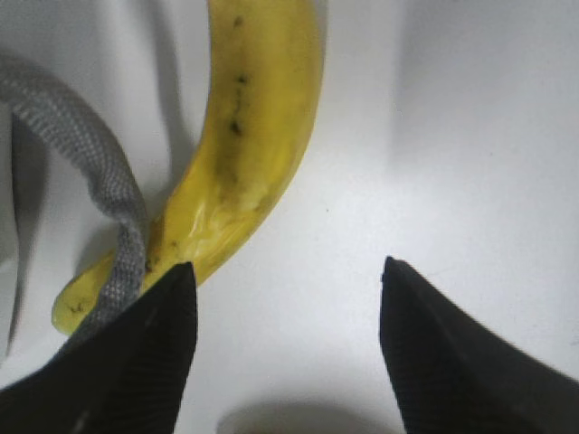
[request] Along the viewing direction, how far away is pixel (464, 340)? No need to be exact.
[reply] approximately 8 cm
[request] The banana at (252, 117) or pixel (545, 327): which one is farther away from the camera?
[reply] pixel (545, 327)
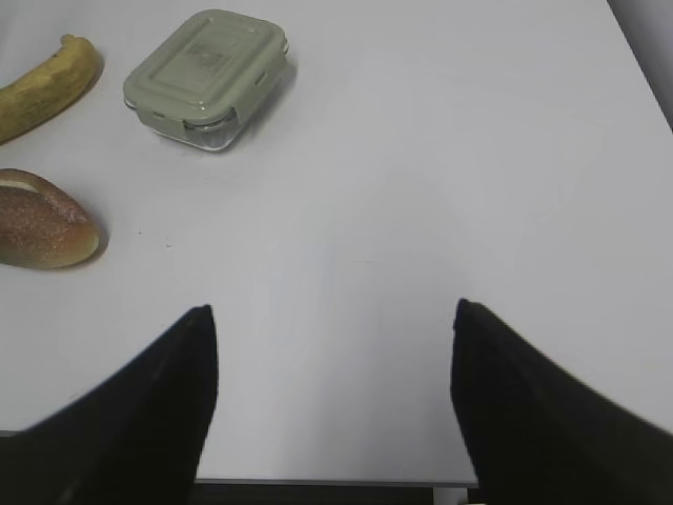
[request] Along the viewing direction, how far away is the lunch box at (205, 77)? No need to be exact.
[reply] approximately 43 cm
[request] The banana at (47, 85) or the bread at (42, 221): which one is farther away from the camera?
[reply] the banana
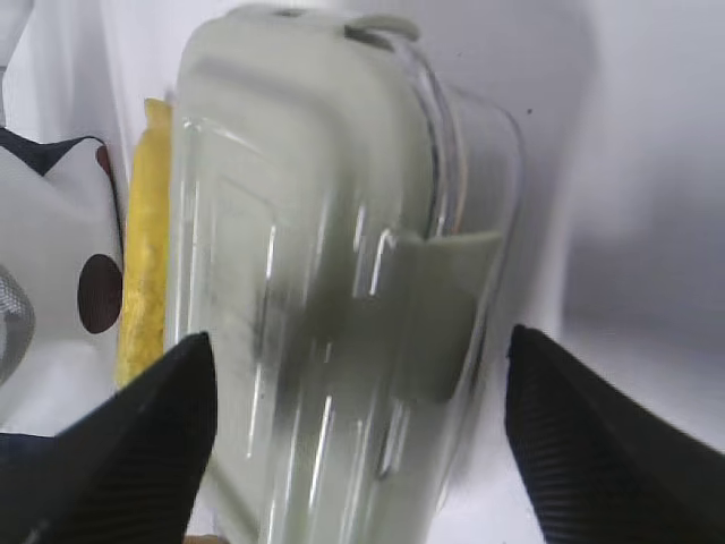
[request] Along the viewing direction, how far away is pixel (344, 151)? No need to be exact.
[reply] approximately 10 cm
[request] The banana at (145, 249) or pixel (214, 414): which one is farther away from the camera?
[reply] the banana at (145, 249)
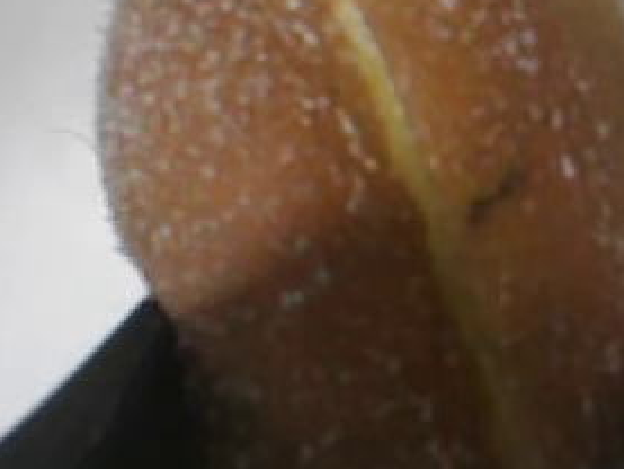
[request] Along the viewing direction, how far away is pixel (323, 37)? No need to be exact.
[reply] approximately 9 cm
